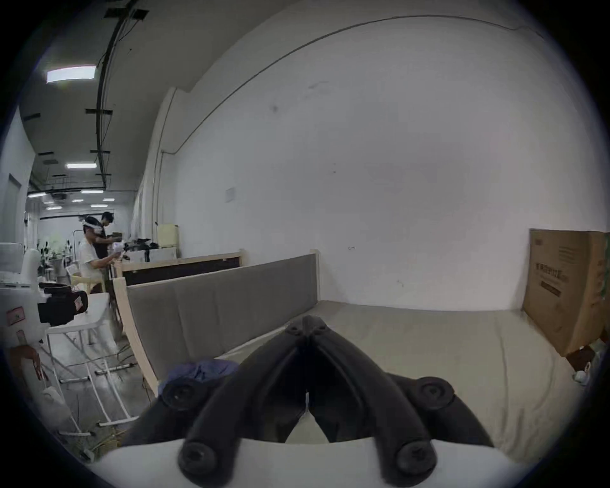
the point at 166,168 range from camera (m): 3.26
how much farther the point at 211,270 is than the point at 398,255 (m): 0.48
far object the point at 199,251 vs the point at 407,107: point at 199,251
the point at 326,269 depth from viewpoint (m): 1.32
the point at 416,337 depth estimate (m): 0.65
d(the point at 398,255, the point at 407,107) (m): 1.03
